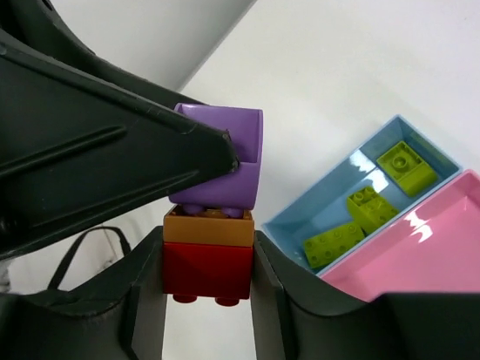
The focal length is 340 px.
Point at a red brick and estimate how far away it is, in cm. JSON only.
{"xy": [206, 270], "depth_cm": 12.1}
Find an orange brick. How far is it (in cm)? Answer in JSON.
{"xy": [207, 229], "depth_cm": 11.8}
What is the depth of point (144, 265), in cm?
9.9
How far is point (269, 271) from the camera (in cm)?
9.5
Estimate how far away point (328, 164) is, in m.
0.407
